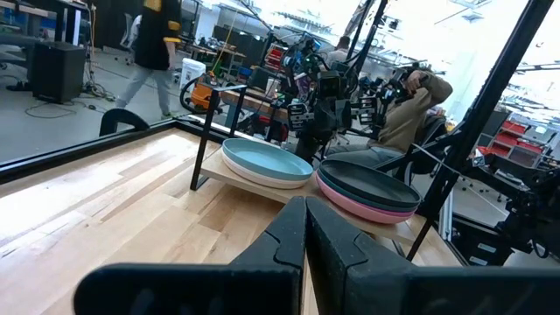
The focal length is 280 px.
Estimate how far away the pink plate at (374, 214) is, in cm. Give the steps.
Physical span ≈ 14.7 cm
Edges: (321, 189), (403, 221)
Span in pixels = √((403 − 321)² + (221 − 189)²) = 88 px
Distance from the camera = focal length × physical span ÷ span in pixels = 280 × 14.7 ÷ 88 = 46.8 cm
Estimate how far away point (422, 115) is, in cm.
187.4
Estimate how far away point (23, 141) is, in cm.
209.2
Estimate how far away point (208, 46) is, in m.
4.402
